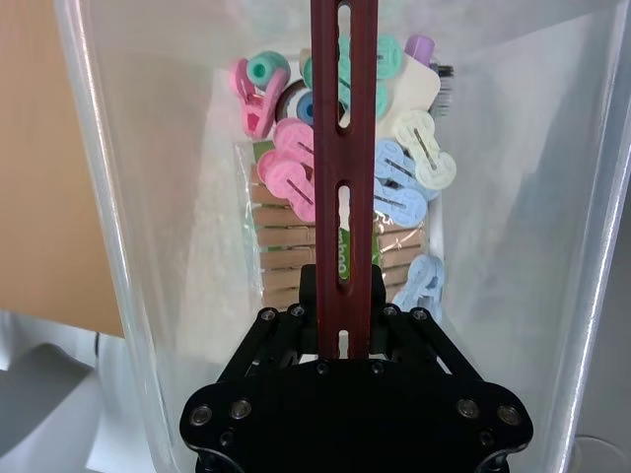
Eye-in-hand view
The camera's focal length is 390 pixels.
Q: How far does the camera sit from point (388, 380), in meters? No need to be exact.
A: About 0.12m from the camera.
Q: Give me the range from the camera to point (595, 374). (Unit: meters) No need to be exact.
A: Approximately 1.06m.
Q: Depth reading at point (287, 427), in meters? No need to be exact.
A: Around 0.10m.
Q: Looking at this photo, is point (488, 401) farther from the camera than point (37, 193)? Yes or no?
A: no
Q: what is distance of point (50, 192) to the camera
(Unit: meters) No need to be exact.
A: Close to 0.42m.
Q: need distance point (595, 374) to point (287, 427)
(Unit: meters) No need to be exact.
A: roughly 1.28m
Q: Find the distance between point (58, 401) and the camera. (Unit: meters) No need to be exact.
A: 0.48m or so.
